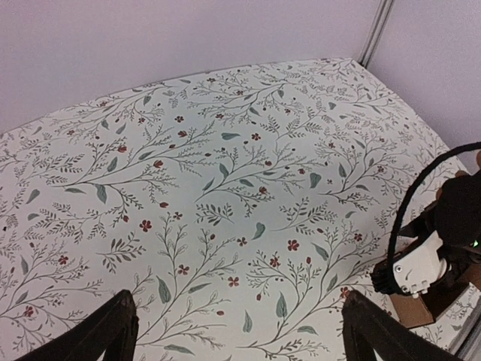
[request] What distance along the pointing axis separates the jaws from the box at (422, 311), in cm? Round it. Leave out the unit.
[reply] 8
[request] quick check: the box at (422, 311) left or right of the tool tip
[reply] right
[request] Up-down offset from the TCP line to the box at (422, 311), per the wrist camera, in cm? Round it. Leave out the unit. Count up as positive.
[reply] -16
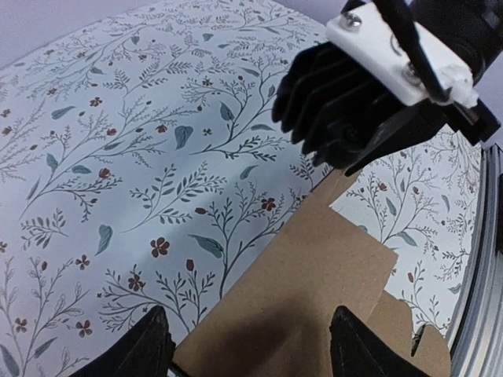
[request] What distance along the pointing axis separates the jaws from the cardboard at (322, 263), in cm? Round it. Leave out the unit.
[reply] 3
[request] quick check: the cardboard at (322, 263) left or right of the tool tip
[reply] right
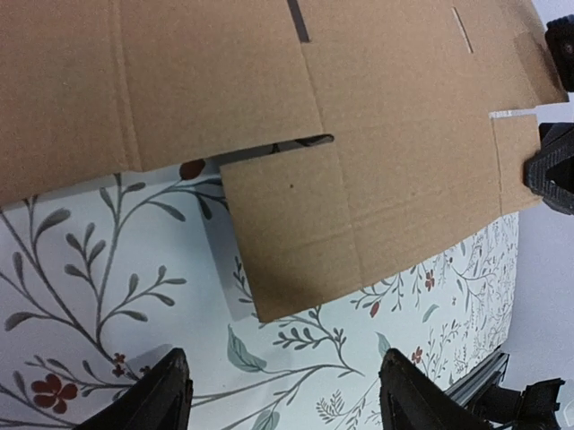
[request] What distance along the pointing axis separates the jaws from the cardboard at (117, 85), in cm? Round it. Leave out the unit.
[reply] 3
[request] quick check: the cardboard at (117, 85) left or right of the tool tip
[reply] left
